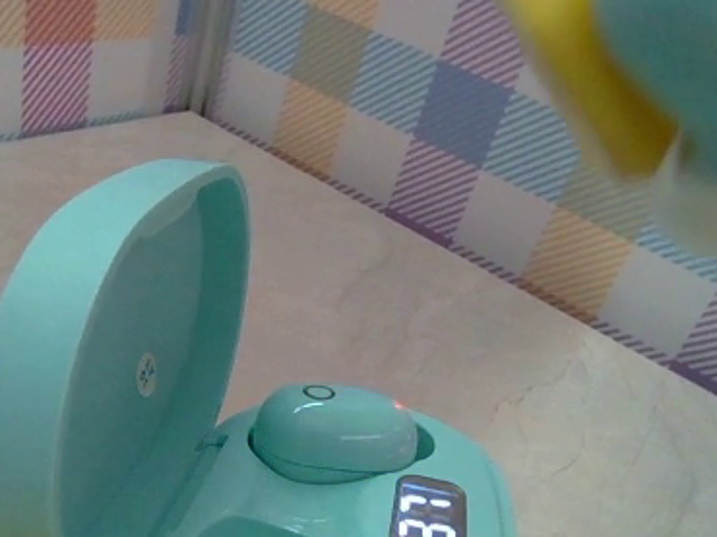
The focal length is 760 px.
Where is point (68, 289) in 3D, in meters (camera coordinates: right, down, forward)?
(-0.024, 0.002, 0.062)

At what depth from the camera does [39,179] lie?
0.688 m

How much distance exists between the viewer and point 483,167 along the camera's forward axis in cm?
83.1

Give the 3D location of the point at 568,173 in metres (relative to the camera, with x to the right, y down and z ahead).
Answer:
(0.211, -0.094, 0.785)

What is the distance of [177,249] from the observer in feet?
0.297

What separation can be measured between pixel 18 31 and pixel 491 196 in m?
0.504

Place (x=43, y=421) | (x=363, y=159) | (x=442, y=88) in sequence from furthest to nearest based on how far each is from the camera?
(x=363, y=159), (x=442, y=88), (x=43, y=421)

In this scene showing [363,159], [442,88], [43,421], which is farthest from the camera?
[363,159]

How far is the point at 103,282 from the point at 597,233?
0.769 meters

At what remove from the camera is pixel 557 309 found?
30.08 inches

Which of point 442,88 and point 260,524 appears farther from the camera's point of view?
point 442,88

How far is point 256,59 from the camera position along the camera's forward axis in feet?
3.093

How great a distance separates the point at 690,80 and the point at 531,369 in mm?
621

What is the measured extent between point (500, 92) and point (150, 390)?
75.7 centimetres

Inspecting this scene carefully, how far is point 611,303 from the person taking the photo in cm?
79.5

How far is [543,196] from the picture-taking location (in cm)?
80.4

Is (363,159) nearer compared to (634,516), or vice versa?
(634,516)

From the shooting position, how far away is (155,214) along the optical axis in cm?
7.3

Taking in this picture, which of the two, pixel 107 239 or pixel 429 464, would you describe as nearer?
pixel 107 239

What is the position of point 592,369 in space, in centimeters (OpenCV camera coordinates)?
(20.7, 9.0, 68.0)

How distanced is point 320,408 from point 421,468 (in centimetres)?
1.4

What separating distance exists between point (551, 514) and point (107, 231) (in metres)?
0.483

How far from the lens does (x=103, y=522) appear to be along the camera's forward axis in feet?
0.246
